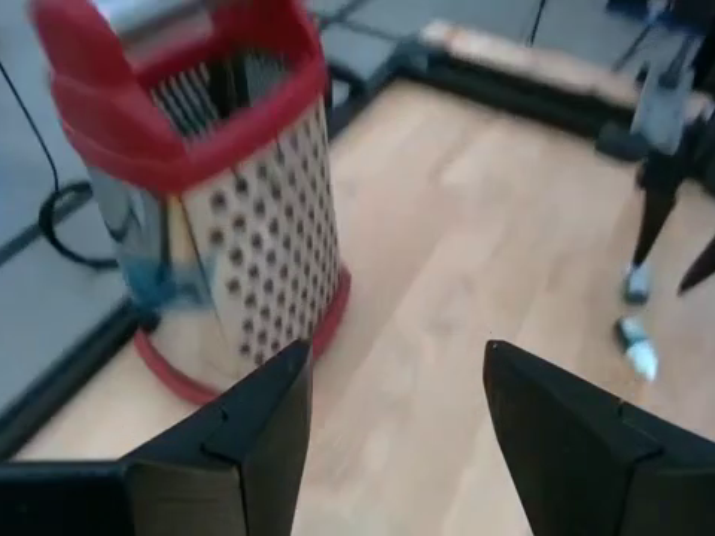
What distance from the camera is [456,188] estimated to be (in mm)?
490

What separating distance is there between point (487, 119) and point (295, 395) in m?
0.546

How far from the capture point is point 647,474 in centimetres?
5.6

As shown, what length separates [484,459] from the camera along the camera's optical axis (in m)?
0.319

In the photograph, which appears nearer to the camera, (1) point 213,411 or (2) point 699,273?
(1) point 213,411

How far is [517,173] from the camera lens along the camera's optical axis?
508mm

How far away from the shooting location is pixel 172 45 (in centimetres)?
23.7

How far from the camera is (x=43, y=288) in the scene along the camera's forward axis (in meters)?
1.394

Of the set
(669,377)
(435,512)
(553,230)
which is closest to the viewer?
(435,512)

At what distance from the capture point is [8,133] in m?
1.852

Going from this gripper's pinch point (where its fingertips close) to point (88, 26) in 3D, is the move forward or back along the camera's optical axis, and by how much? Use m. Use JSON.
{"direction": "forward", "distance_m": 0.043}

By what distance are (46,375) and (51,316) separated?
3.931 ft

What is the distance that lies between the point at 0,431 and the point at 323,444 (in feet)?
0.683

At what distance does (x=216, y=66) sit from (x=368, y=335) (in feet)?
0.708

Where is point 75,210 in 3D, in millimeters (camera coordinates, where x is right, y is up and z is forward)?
(-929, 189, 1570)

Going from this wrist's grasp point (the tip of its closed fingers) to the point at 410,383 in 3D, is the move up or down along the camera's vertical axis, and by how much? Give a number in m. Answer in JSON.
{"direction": "down", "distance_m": 0.064}

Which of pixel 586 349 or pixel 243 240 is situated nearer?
pixel 243 240

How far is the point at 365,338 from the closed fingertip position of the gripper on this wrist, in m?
0.267

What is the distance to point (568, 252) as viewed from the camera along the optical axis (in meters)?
0.440

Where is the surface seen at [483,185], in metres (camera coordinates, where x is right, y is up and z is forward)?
(0.128, 0.084, 0.493)

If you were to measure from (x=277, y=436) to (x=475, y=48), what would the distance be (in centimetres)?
70.3

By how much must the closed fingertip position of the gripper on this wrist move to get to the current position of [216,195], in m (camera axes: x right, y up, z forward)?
(-0.068, 0.051, 0.094)

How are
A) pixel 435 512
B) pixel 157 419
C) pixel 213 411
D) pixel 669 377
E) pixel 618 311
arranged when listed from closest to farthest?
pixel 213 411, pixel 435 512, pixel 157 419, pixel 669 377, pixel 618 311

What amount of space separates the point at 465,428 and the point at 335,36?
99.73 inches

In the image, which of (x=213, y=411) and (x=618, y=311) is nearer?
(x=213, y=411)

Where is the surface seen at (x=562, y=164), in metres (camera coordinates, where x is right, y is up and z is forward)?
(0.221, 0.112, 0.522)

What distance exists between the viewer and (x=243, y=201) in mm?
217
